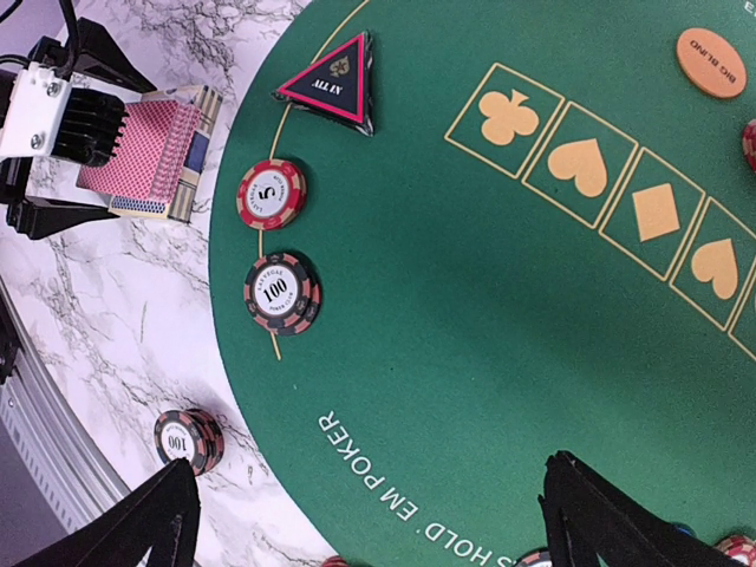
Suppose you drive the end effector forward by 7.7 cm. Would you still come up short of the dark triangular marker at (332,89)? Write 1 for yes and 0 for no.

1

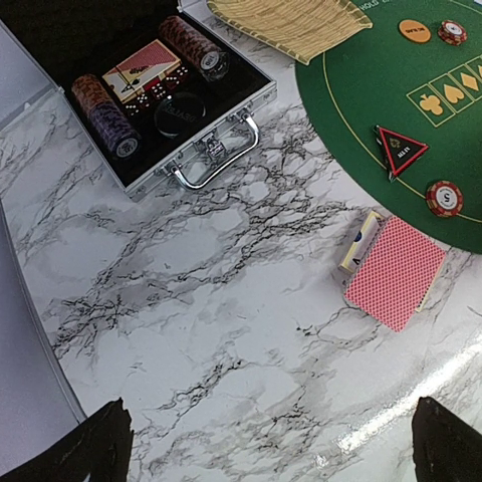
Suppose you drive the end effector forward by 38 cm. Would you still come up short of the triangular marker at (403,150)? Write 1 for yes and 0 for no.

0

